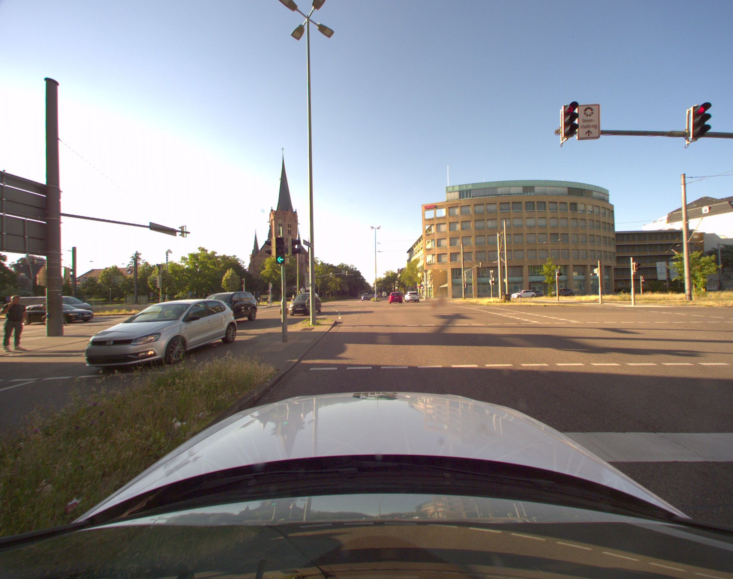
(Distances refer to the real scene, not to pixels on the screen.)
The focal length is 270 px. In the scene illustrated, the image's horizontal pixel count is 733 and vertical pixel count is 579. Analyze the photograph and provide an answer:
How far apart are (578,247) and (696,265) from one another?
37.4 metres

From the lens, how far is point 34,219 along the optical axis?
40.0 feet

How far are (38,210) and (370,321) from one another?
52.0 ft

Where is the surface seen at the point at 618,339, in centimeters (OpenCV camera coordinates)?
(709, 146, 787)

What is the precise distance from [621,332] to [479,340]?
5.39m

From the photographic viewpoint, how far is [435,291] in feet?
244

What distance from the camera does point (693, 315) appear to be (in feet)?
43.9

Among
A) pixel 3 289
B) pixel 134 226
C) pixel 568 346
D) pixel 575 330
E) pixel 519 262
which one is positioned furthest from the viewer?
pixel 3 289

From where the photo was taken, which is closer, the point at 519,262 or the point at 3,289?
the point at 519,262

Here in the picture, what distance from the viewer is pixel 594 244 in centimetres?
6359

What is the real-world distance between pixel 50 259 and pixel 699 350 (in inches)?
909

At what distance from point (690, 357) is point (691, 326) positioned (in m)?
6.72

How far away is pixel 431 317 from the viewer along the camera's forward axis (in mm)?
14282

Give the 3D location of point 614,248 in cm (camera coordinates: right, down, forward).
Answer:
(6042, -967, 6816)

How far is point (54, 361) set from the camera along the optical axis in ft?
24.0

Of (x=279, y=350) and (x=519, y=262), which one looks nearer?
(x=279, y=350)

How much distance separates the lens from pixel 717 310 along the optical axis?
1548 cm

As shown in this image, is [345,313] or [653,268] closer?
[345,313]

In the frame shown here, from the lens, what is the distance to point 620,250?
244ft

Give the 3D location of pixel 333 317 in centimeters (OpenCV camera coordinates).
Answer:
(-231, 174, 1653)

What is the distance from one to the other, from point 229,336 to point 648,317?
59.6 ft

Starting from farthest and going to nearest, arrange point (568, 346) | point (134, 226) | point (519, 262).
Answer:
1. point (519, 262)
2. point (134, 226)
3. point (568, 346)

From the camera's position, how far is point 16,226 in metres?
11.7
